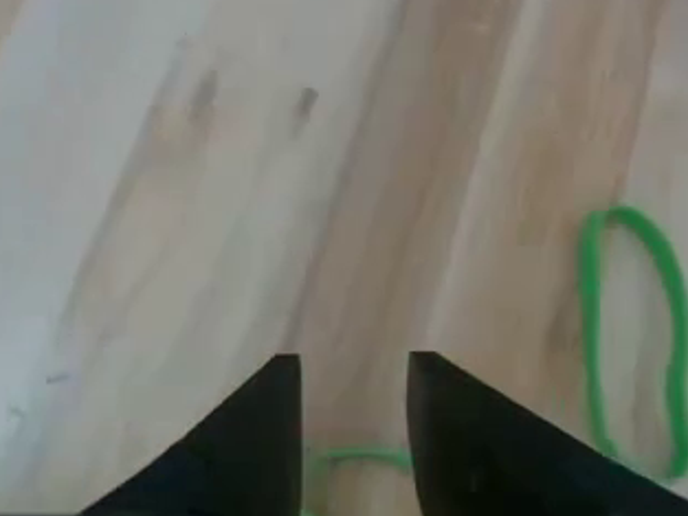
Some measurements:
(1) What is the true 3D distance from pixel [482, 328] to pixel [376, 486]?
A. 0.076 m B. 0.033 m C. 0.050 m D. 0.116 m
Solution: C
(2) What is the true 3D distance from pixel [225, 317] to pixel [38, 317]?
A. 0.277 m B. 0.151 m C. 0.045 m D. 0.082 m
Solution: C
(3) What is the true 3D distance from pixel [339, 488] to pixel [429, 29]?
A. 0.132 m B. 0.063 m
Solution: A
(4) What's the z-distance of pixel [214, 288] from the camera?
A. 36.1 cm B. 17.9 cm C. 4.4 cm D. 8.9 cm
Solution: B
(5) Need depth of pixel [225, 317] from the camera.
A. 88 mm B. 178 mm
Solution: B
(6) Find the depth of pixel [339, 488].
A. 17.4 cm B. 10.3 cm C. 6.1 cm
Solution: A
